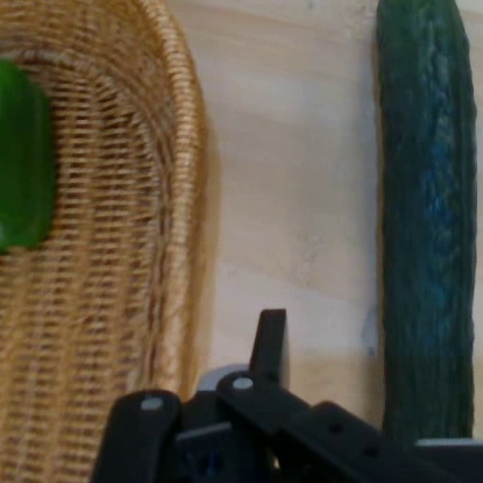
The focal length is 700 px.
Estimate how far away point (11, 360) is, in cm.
33.2
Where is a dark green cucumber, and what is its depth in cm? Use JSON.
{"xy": [427, 101], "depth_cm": 27.5}
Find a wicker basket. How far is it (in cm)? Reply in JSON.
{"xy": [80, 320], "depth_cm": 32.9}
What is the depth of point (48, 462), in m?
0.317
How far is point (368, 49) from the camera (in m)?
0.336
